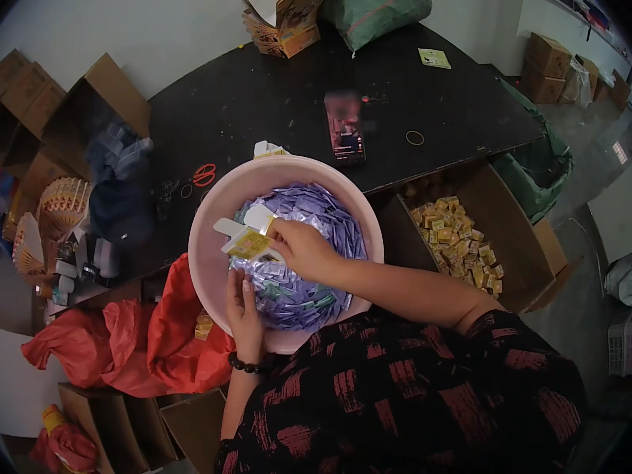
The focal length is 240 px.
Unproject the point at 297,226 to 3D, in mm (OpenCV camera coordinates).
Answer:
(-26, -15, 351)

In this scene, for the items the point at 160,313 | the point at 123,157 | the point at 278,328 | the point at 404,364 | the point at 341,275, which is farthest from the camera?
the point at 123,157

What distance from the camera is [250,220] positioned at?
1.603ft

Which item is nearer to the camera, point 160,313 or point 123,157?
point 160,313

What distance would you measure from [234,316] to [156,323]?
0.35 metres

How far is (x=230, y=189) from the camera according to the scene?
1.378 feet

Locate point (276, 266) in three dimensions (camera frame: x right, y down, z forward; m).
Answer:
(-0.078, 0.059, 0.477)

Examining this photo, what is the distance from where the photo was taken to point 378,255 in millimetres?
390

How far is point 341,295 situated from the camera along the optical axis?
1.485ft

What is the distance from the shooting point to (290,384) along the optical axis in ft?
0.84

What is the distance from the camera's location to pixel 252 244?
388mm

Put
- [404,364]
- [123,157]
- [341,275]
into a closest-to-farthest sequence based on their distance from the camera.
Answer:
[404,364]
[341,275]
[123,157]

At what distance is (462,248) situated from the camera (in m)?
0.75

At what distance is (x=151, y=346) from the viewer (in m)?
0.53

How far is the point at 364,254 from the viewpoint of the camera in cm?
42.9

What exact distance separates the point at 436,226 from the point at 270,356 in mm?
684

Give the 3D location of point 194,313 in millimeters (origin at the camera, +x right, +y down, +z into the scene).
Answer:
(-363, 230, 640)

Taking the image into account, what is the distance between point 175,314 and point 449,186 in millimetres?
1011

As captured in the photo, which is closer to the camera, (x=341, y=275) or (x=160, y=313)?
(x=341, y=275)

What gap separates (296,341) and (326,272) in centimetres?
18.6

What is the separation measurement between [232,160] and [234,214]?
0.22 m

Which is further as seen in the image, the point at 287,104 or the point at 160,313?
the point at 287,104

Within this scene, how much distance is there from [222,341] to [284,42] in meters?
1.01
